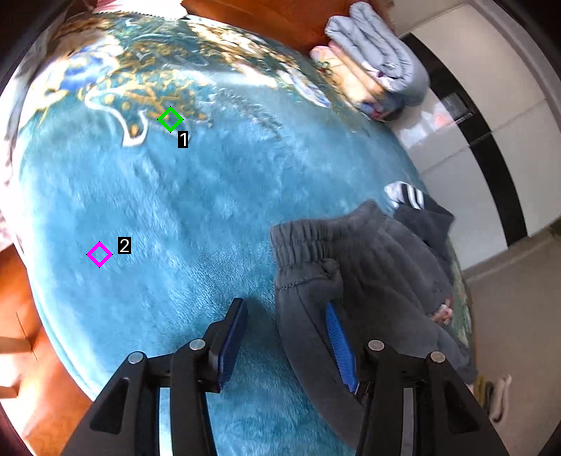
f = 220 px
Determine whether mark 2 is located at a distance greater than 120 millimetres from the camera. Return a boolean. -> False
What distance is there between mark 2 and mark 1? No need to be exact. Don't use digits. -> One hundred twenty millimetres
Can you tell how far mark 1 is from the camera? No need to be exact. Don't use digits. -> One hundred thirty-three millimetres
